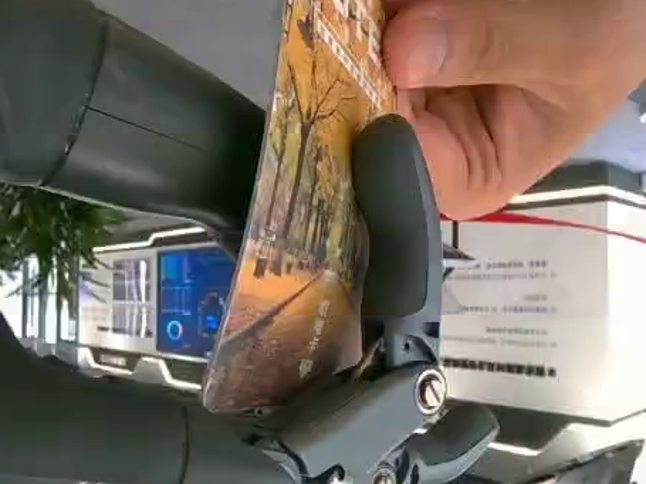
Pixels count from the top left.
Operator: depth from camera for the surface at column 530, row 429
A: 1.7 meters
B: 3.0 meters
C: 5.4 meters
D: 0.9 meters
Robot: C
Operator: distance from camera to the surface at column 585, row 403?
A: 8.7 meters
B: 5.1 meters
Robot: B
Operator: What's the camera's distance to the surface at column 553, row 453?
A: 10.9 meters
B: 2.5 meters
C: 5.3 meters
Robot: C
